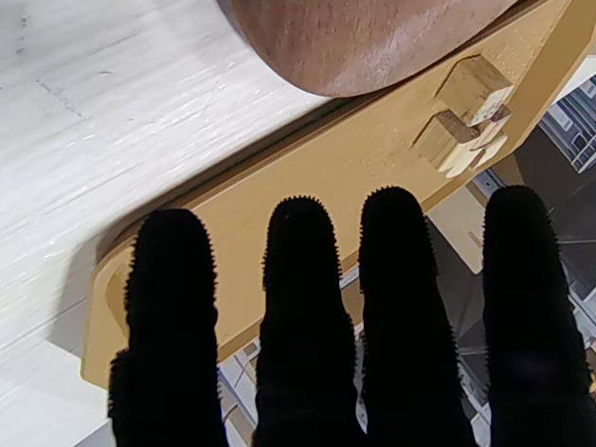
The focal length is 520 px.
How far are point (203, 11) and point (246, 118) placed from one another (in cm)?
5.8

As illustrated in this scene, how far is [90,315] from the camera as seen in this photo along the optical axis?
0.698 ft

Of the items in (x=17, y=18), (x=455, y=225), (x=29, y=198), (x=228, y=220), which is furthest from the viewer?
(x=455, y=225)

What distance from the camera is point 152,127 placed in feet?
0.577

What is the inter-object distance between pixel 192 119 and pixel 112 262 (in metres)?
0.063

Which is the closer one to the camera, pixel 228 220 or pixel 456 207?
pixel 228 220

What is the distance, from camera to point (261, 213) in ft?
0.902

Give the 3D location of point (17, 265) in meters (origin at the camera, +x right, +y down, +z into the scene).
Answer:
(-0.098, 0.015, 0.189)

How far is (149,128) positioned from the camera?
17.5 centimetres

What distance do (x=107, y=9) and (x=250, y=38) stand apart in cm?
3.8

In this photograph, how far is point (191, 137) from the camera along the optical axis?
0.193 meters

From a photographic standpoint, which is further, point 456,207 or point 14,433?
point 456,207

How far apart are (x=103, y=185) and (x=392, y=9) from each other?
11.8cm

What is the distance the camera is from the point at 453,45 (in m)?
0.233

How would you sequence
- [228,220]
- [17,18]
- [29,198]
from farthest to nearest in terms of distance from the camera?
[228,220]
[29,198]
[17,18]

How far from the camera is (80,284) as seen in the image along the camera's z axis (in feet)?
0.734

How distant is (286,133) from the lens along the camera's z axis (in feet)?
0.759

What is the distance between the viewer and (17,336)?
0.224m

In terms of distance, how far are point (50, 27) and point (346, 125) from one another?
136 mm

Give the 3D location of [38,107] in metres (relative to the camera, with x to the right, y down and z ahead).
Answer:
(-0.069, -0.031, 0.142)

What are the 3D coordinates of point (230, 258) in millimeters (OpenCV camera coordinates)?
(-37, 19, 294)

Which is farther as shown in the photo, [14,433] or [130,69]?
[14,433]

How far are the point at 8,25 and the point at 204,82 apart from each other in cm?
6.4
